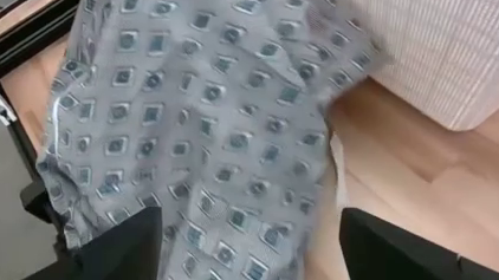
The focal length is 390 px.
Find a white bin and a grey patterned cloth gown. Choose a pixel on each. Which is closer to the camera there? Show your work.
White bin: pixel (477, 7), depth ≈ 27.3 cm
Grey patterned cloth gown: pixel (216, 52), depth ≈ 33.6 cm
Compare the depths: 27.3 < 33.6
Answer: white bin
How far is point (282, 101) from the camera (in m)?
0.333
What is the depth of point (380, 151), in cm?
40.8
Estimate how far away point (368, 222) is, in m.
0.092
